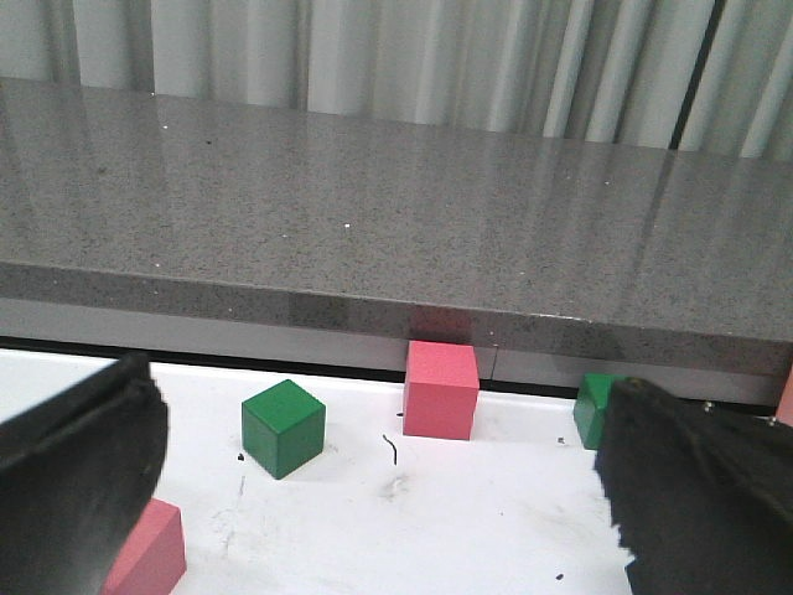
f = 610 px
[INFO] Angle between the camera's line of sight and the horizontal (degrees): 31°
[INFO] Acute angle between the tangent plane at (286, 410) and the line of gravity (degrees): 89°
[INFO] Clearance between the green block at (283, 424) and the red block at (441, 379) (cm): 7.0 centimetres
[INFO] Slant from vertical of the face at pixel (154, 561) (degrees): 0°
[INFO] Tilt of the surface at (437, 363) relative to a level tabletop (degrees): 0°
